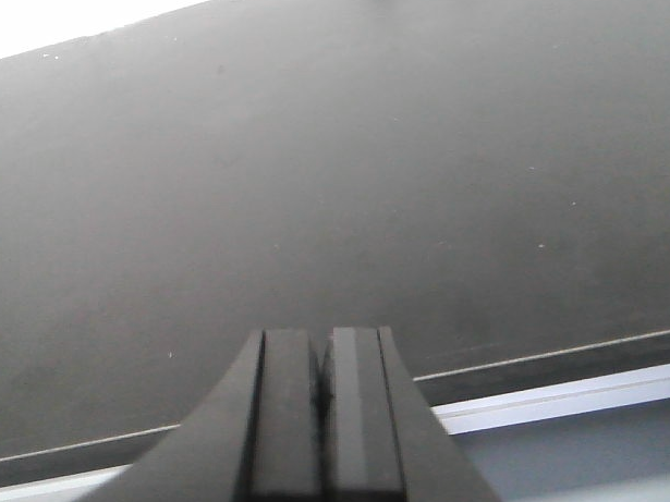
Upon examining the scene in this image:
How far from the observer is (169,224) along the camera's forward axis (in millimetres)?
380

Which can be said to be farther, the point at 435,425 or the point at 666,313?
the point at 666,313

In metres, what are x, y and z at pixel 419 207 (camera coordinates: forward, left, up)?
(0.330, -0.052, 0.027)

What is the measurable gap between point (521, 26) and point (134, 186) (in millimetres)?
366

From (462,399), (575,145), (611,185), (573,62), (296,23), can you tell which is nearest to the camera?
(462,399)

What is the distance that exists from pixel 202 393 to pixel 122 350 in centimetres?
6.7

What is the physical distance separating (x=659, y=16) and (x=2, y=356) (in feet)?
1.771

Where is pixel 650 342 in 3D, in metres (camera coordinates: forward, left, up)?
(0.238, -0.135, -0.039)

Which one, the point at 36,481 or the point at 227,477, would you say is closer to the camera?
the point at 227,477

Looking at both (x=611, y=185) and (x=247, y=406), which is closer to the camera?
(x=247, y=406)

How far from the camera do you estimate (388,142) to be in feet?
1.286

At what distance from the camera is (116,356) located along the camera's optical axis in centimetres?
29.8

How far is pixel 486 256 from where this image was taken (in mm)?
289

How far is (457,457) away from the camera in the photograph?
76 millimetres

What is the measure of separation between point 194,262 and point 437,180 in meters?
0.164

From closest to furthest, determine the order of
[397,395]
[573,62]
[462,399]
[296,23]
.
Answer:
[397,395], [462,399], [573,62], [296,23]

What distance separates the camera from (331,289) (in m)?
0.296

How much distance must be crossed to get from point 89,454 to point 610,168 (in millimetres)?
318

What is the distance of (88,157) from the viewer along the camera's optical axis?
0.494 metres

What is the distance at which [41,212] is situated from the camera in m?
0.438

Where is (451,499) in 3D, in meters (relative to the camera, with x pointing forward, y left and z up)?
(0.067, -0.014, -0.030)

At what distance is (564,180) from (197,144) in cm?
29.5

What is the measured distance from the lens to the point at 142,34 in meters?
0.748
